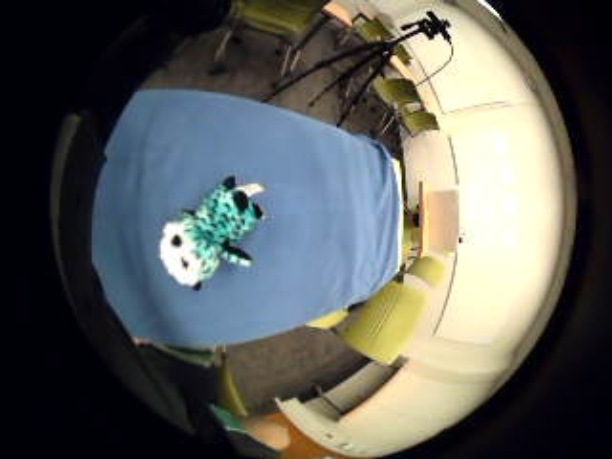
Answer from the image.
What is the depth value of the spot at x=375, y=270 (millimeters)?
The depth of the spot at x=375, y=270 is 428 mm.
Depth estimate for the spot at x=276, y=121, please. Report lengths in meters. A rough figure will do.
Along the camera's viewing axis, the spot at x=276, y=121 is 0.23 m out.
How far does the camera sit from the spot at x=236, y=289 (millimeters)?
Along the camera's viewing axis, the spot at x=236, y=289 is 207 mm out.
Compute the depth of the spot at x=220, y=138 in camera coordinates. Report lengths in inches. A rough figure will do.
The spot at x=220, y=138 lies at roughly 7 in from the camera.
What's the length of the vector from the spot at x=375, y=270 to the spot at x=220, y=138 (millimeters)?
The distance from the spot at x=375, y=270 to the spot at x=220, y=138 is 516 mm.
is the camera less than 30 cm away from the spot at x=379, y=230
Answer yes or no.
No.
